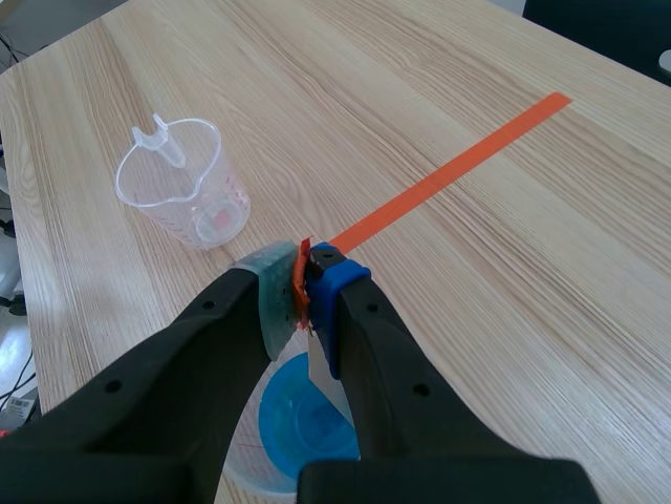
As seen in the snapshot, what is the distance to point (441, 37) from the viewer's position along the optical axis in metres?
0.460

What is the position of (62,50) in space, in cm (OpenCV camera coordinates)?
(-46.3, -32.9, 66.9)

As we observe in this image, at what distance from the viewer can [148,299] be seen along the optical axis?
0.372 meters

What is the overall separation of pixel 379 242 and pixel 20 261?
39.0cm

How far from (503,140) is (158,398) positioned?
369mm

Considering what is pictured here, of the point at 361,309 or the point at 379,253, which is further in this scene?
the point at 379,253

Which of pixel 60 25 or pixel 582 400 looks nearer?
pixel 582 400

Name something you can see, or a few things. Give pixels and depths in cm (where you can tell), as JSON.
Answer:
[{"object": "plate", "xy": [327, 381]}, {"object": "empty measuring cup", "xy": [190, 193]}, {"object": "blue liquid", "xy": [295, 421], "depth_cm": 26.8}]

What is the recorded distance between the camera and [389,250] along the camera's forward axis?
1.114 ft

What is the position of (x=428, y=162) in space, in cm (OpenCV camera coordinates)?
(7.9, -8.0, 37.6)

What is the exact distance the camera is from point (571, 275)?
0.966ft

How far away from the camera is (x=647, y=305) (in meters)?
0.273

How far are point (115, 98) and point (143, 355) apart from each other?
600mm

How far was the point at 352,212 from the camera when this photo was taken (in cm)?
36.7

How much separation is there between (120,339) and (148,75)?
0.392 meters

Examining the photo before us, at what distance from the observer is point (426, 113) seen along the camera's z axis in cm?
40.7

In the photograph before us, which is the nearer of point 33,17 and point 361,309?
point 361,309

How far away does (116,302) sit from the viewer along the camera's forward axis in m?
0.378
